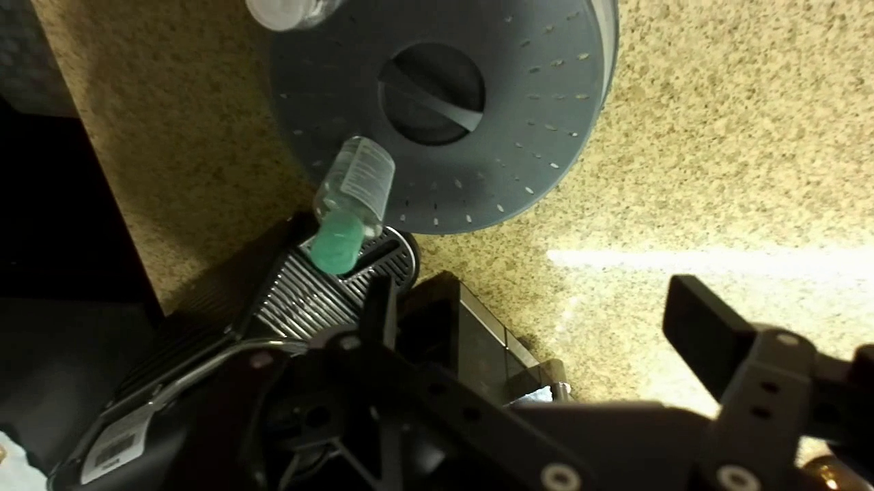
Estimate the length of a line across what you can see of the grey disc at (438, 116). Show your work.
Real size ≈ 20.4 cm
Endpoints: (276, 116), (596, 116)
Size in the image = 596 - 276 = 320 px
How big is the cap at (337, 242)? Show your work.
Real size ≈ 3.4 cm
Endpoints: (325, 272), (351, 213)
Size in the image = sqrt((351 - 325)^2 + (272 - 213)^2) = 64 px
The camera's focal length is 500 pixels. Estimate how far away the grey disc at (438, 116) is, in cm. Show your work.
Depth = focal length * real size / size in the image = 500 * 20.4 / 320 = 31.9 cm
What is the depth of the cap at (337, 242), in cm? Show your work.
Depth = focal length * real size / size in the image = 500 * 3.4 / 64 = 26.6 cm
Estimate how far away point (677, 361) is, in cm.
54.9
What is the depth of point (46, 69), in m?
0.580
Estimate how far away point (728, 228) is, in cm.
45.4
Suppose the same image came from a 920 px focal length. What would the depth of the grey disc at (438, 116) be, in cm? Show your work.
Depth = focal length * real size / size in the image = 920 * 20.4 / 320 = 58.6 cm
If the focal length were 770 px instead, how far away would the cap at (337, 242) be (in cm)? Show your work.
Depth = focal length * real size / size in the image = 770 * 3.4 / 64 = 40.9 cm
